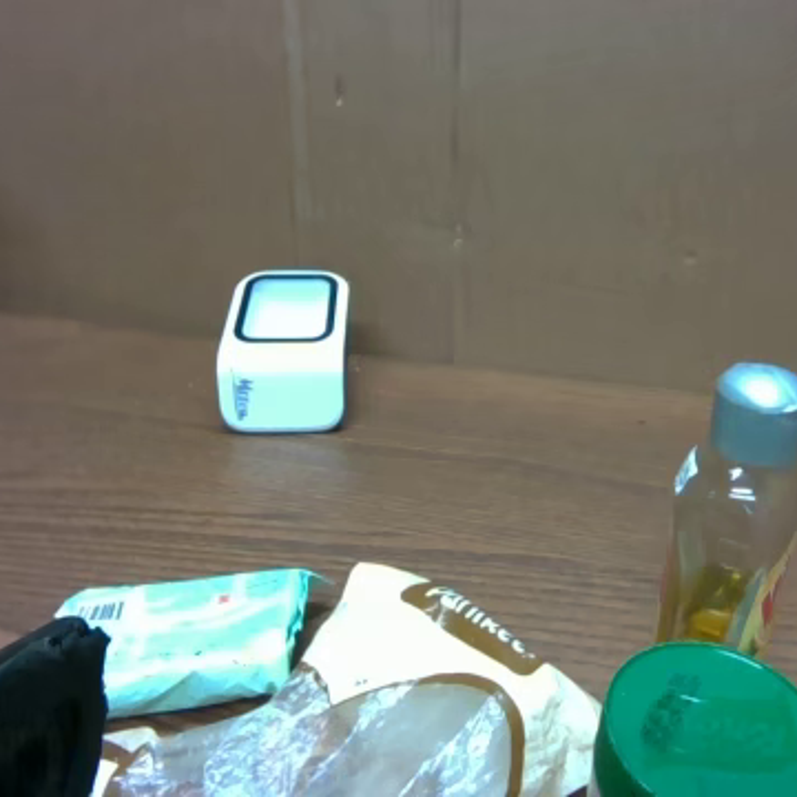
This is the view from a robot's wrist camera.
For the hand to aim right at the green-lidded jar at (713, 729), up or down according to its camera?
That's a move down.

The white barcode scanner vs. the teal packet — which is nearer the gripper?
The closer one is the teal packet.

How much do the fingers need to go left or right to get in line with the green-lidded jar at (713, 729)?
Roughly 6.6 cm to the right.

